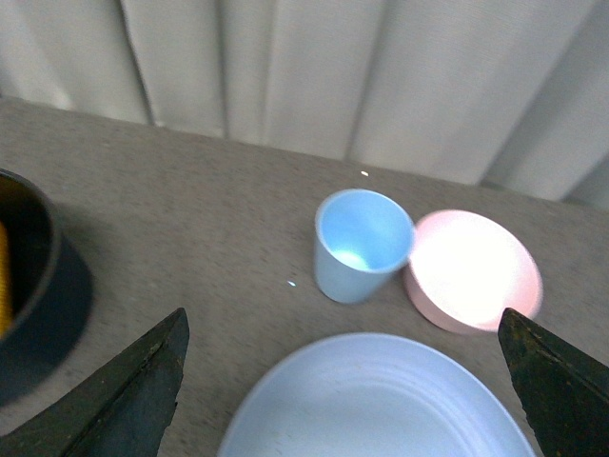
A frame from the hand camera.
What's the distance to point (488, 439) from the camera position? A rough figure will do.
Point (488, 439) sits about 28 centimeters away.
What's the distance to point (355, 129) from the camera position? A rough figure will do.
Point (355, 129) sits about 42 centimeters away.
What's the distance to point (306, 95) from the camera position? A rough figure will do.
Point (306, 95) sits about 37 centimeters away.
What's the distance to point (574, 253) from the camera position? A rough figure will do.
Point (574, 253) sits about 41 centimeters away.
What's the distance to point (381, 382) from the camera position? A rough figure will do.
Point (381, 382) sits about 30 centimeters away.
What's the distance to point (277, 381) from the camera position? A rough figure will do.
Point (277, 381) sits about 27 centimeters away.
